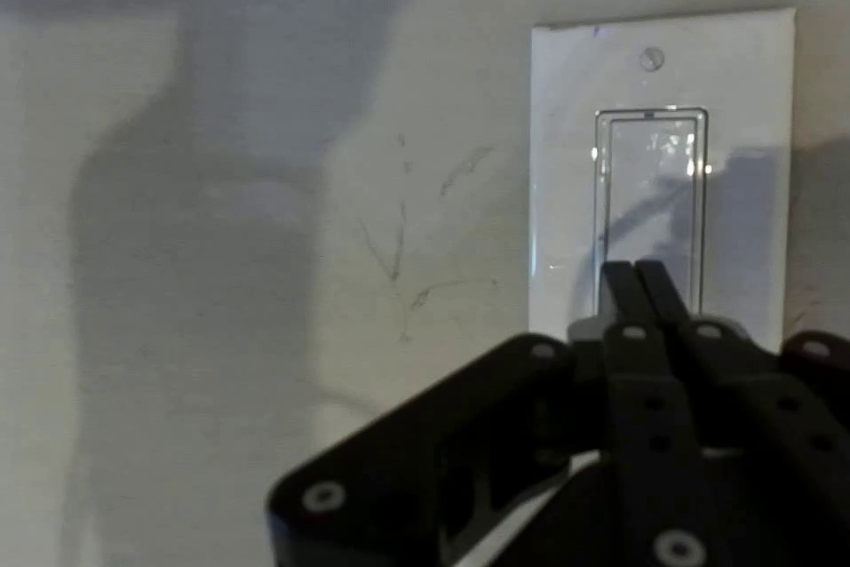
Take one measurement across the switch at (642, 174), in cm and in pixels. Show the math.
Real span ≈ 7.9 cm
Edge pixels: (529, 172), (789, 177)
Span in the image = √((789 - 529)² + (177 - 172)²) = 260 px
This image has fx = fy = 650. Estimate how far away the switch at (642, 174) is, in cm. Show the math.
Distance = focal length · real span / span in the image = 650 · 7.9 / 260 = 19.8 cm
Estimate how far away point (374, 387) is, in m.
0.25
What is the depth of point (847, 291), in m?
0.19
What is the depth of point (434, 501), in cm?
8.7
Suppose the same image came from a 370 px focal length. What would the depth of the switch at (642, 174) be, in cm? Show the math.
Distance = focal length · real span / span in the image = 370 · 7.9 / 260 = 11.2 cm
